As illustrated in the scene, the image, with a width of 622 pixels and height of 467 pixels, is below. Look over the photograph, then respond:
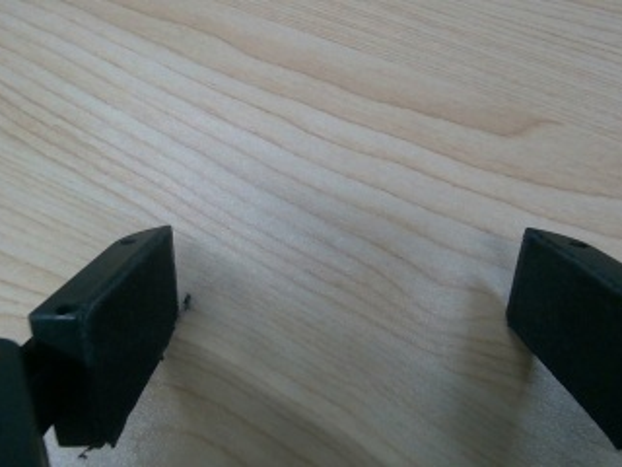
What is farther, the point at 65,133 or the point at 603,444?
the point at 65,133

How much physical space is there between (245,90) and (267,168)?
0.104 ft

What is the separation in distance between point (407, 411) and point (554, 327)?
3.7 cm

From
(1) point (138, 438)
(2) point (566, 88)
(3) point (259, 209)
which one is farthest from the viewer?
(2) point (566, 88)

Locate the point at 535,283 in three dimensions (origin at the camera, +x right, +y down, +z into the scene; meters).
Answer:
(0.045, 0.010, 0.085)

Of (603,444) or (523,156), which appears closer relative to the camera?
(603,444)

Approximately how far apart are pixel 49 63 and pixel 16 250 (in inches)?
2.76

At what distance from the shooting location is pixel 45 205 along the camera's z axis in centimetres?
11.8

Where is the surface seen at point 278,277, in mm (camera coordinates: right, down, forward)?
(-8, 11, 110)

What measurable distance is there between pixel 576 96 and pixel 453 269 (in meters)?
0.08

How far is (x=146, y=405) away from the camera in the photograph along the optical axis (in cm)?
9.8

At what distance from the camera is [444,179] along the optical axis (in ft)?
0.41

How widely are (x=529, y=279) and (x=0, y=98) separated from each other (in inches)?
6.40

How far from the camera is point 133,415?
97 mm

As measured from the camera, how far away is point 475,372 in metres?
0.10

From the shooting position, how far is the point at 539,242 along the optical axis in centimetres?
8.4

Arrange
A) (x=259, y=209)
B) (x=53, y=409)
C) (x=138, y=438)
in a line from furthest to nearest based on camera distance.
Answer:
(x=259, y=209), (x=138, y=438), (x=53, y=409)

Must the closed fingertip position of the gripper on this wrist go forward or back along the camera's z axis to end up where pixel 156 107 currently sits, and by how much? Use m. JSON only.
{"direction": "forward", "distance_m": 0.021}

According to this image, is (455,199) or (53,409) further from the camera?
(455,199)

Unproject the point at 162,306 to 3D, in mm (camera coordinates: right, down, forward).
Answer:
(-31, 15, 88)

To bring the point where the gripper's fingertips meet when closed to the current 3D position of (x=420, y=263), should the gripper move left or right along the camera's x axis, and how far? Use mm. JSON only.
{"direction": "right", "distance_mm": 23}

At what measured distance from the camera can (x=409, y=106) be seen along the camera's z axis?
0.14 metres

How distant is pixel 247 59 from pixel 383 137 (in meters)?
0.06

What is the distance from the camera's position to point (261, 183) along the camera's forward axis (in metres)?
0.12

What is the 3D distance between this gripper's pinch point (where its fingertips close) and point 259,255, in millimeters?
20

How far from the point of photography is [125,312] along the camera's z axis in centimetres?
7.1

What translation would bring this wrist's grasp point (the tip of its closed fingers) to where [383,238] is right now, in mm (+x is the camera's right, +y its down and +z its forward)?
(14, -5, 3)
